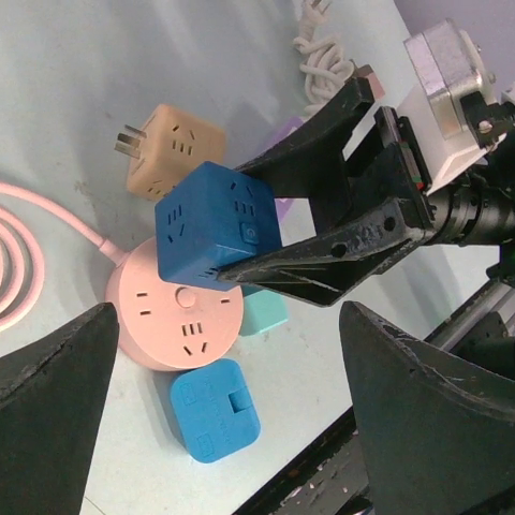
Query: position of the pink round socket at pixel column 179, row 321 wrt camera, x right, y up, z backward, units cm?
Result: (-3.9, -4.5, -33.0)
